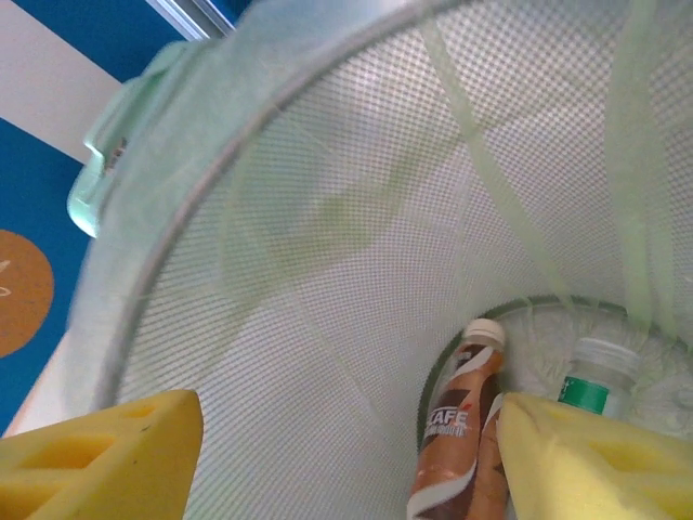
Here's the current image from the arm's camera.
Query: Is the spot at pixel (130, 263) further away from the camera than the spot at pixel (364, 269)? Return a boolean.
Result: false
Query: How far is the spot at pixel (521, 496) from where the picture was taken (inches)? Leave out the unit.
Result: 3.3
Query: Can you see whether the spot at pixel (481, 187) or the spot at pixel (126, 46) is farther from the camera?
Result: spot at pixel (126, 46)
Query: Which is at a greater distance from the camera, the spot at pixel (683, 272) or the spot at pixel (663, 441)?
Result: spot at pixel (683, 272)
